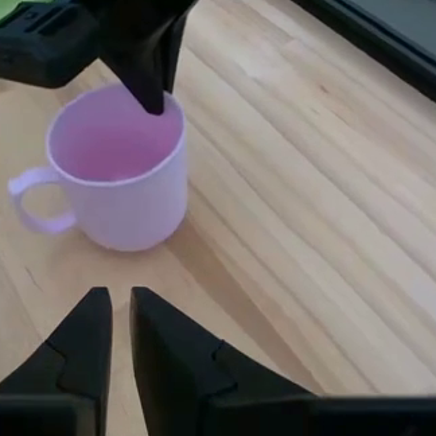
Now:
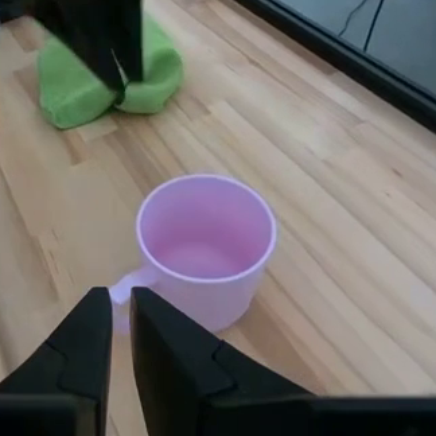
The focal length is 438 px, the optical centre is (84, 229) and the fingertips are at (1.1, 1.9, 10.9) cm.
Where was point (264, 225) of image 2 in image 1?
[175, 125]
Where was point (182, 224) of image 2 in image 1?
[93, 135]
